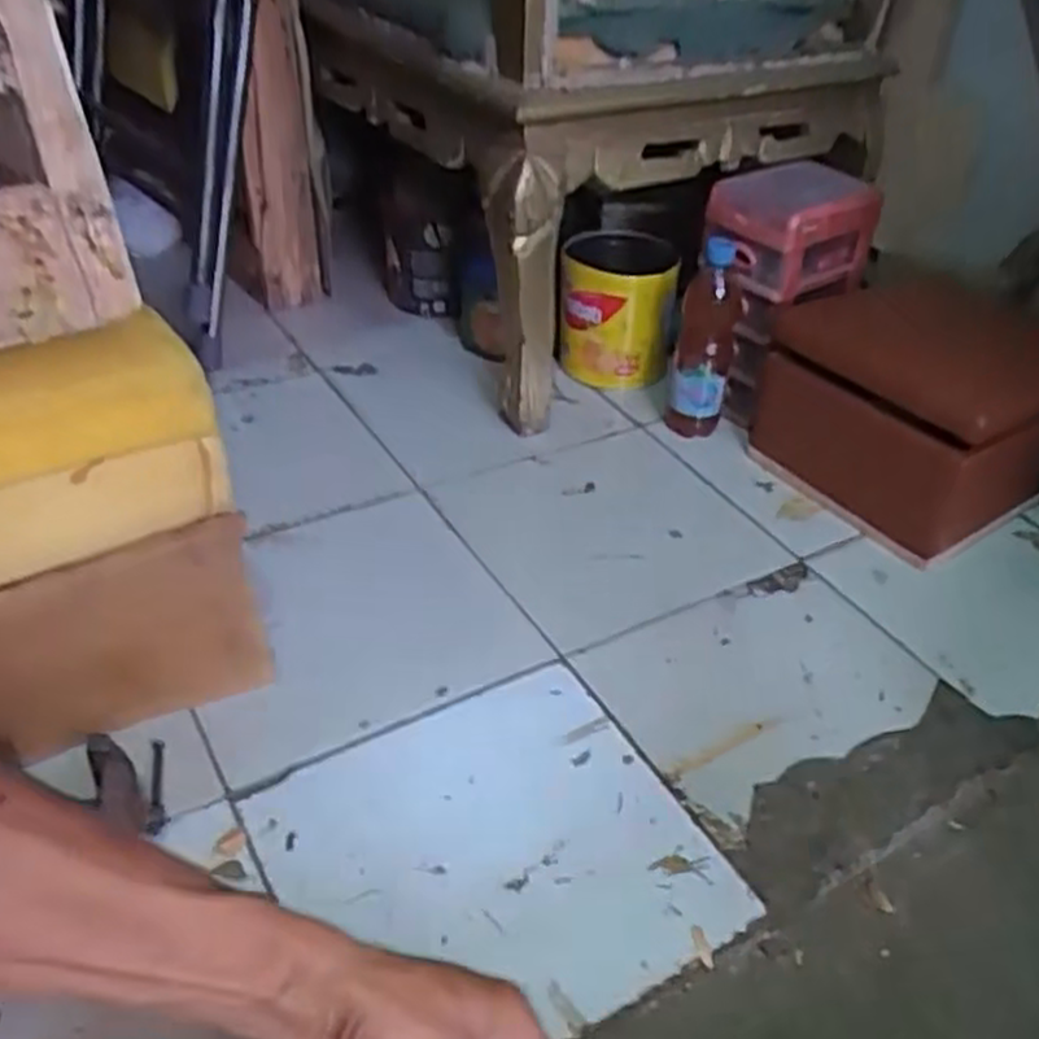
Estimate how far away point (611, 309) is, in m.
1.166
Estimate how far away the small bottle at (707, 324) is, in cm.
111.5
